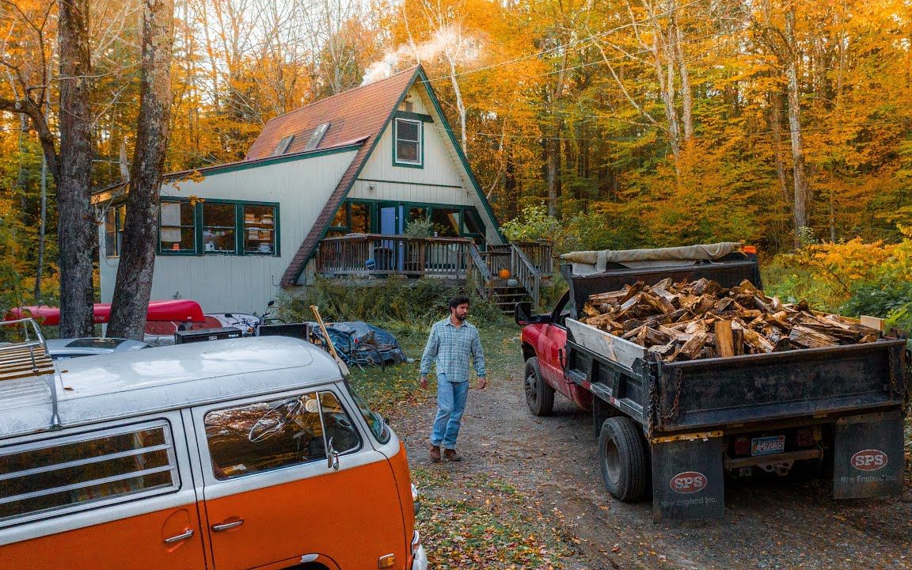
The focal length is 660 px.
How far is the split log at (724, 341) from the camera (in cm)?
524.6
